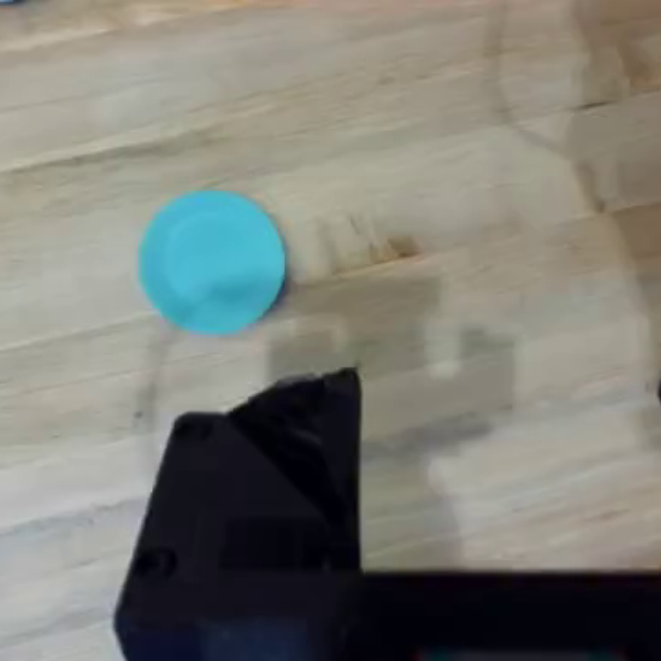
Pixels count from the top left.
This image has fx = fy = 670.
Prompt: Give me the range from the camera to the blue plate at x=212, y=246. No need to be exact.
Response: Maybe 54 cm.

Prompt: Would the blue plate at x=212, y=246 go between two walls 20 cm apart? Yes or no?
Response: Yes

